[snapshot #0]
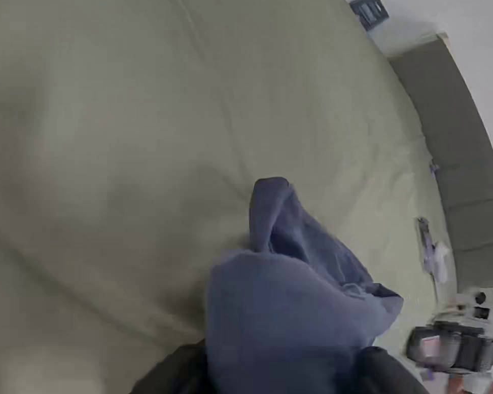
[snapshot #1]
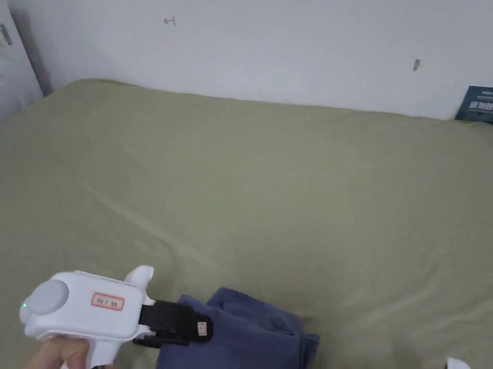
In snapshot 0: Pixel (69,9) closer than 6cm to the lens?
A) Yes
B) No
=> B
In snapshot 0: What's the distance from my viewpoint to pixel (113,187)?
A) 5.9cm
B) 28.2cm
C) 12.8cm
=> C
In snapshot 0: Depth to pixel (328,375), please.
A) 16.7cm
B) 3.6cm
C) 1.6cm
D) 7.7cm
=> D
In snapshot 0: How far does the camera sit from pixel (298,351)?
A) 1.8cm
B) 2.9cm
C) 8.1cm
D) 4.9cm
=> C
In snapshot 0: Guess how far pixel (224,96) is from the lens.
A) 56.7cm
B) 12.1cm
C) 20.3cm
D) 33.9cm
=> C
